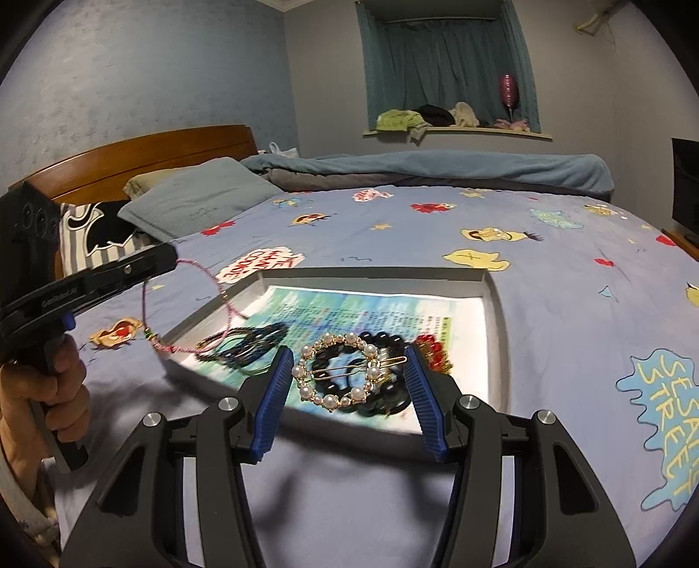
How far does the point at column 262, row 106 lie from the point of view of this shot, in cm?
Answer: 177.3 cm.
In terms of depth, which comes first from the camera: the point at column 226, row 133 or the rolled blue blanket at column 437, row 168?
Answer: The rolled blue blanket at column 437, row 168.
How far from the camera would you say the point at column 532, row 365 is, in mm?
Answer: 164 mm.
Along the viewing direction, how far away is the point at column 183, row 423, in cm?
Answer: 6.9 cm.
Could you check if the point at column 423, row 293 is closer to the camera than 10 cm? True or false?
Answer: False.
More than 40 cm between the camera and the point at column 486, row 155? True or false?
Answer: True.
